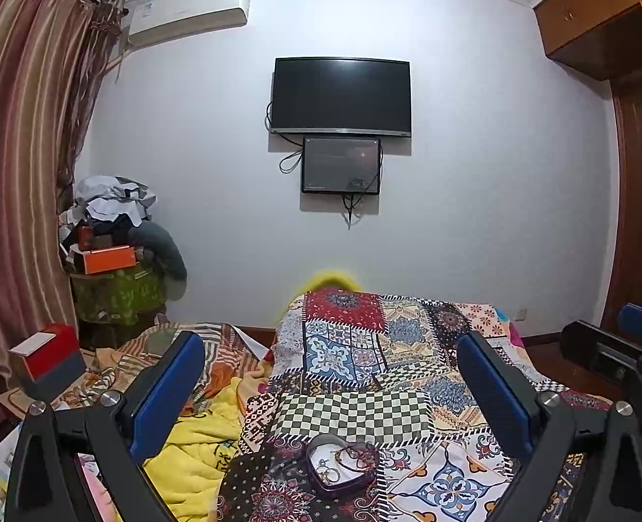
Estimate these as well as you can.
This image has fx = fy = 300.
In this image, which is closer: the television at (x=341, y=96) or the patchwork quilt at (x=444, y=478)?
=> The nearer one is the patchwork quilt.
What's the z-distance of the heart-shaped jewelry box at (x=341, y=468) from the camera?
=> Depth: 0.33 m.
Give me the depth of the spot at pixel (x=319, y=48).
=> The camera is 1.40 m from the spot at pixel (x=319, y=48).
distance the patchwork quilt at (x=444, y=478) and the spot at pixel (x=381, y=117)
=> roughly 1.51 m
What's the z-distance of the spot at pixel (x=498, y=288) from the camera?
=> Close to 1.64 m.
Who is nearer to the camera, the spot at pixel (x=381, y=117) or the spot at pixel (x=383, y=254)?
=> The spot at pixel (x=381, y=117), by the look of it.
Can you tell if the spot at pixel (x=272, y=84) is more than 1 m away from the camera? (Y/N)
=> Y.
